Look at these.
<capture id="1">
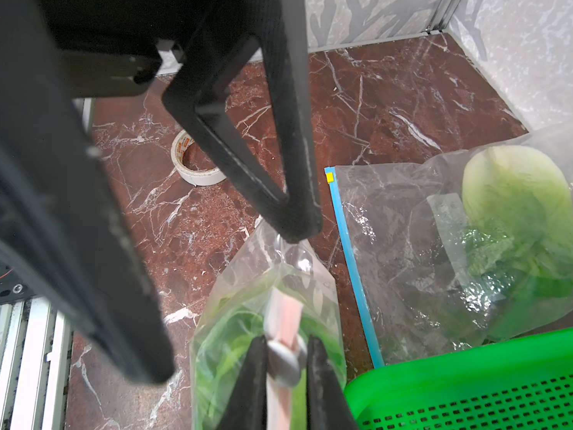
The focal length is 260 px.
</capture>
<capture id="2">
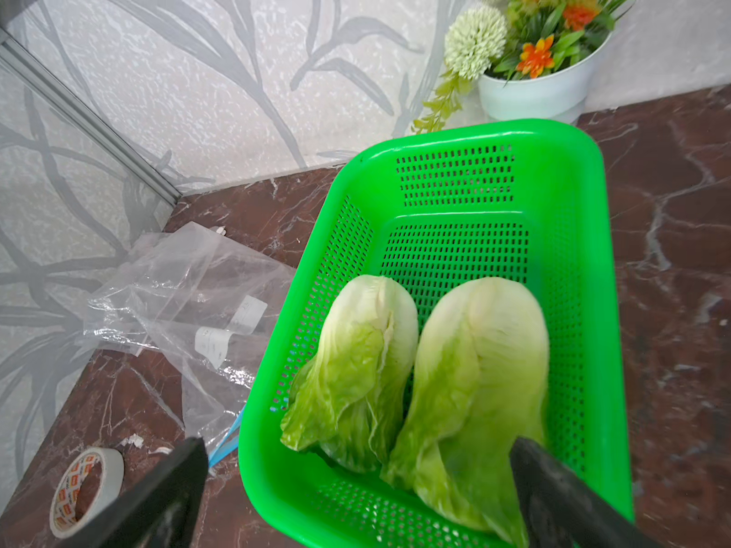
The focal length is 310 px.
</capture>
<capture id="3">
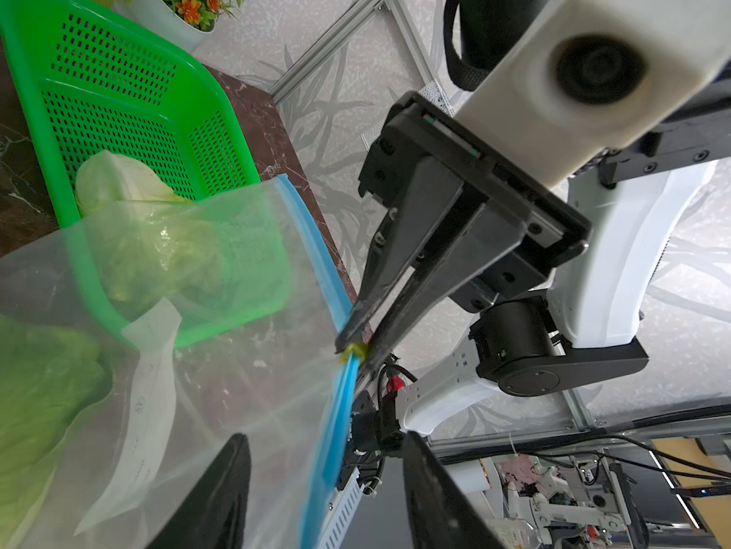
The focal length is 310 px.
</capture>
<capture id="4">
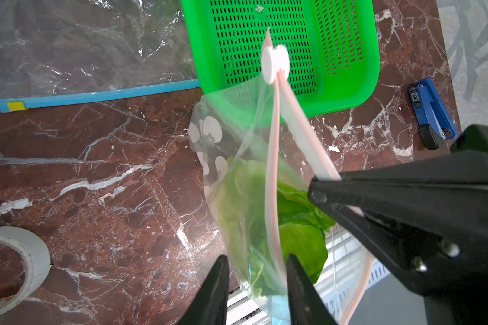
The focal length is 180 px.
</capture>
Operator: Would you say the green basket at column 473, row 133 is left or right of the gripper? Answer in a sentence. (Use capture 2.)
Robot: With the gripper as reference, the green basket at column 473, row 133 sits to the right.
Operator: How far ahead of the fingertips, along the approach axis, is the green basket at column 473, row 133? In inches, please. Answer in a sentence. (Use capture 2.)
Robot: The gripper's remaining advance to be level with the green basket at column 473, row 133 is 11.8 in.
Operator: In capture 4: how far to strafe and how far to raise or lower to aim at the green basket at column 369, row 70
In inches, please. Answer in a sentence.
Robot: In the plane normal to the approach direction, the tool must move to align with the green basket at column 369, row 70 by 6.6 in to the right and 3.1 in up.
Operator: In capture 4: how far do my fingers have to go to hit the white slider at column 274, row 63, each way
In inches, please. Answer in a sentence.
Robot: Along the gripper's own axes, the white slider at column 274, row 63 is offset from the fingertips by 0.3 in to the right, 3.5 in up and 1.3 in forward.
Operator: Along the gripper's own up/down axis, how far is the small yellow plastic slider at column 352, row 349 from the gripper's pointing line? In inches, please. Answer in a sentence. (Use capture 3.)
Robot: According to the wrist camera, the small yellow plastic slider at column 352, row 349 sits relative to the claw's center line at 0.3 in up.
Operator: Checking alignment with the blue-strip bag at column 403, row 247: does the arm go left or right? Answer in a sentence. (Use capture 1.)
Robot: The blue-strip bag at column 403, row 247 is positioned to the gripper's right.
